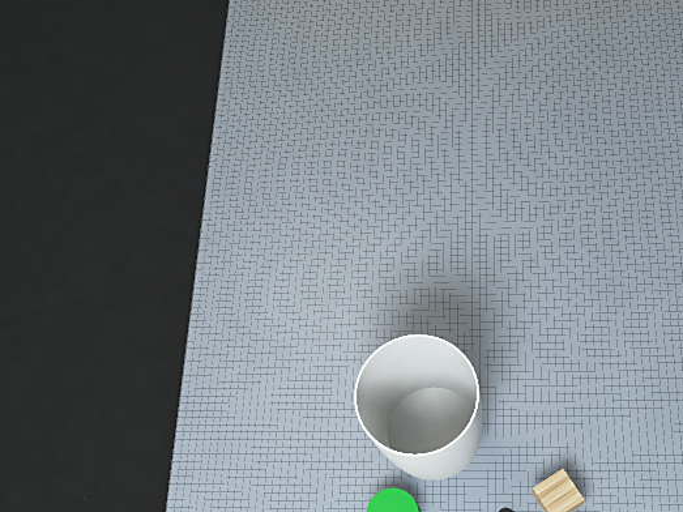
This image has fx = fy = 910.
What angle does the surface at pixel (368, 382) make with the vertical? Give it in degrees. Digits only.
0
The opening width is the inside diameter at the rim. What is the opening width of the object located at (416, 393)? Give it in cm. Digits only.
11.8
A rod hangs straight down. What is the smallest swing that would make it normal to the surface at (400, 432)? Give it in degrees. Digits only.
0
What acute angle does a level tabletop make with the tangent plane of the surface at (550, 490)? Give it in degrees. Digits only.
0
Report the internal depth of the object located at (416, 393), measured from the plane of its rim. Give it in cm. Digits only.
16.1
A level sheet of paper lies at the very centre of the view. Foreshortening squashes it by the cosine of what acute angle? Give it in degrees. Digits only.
27
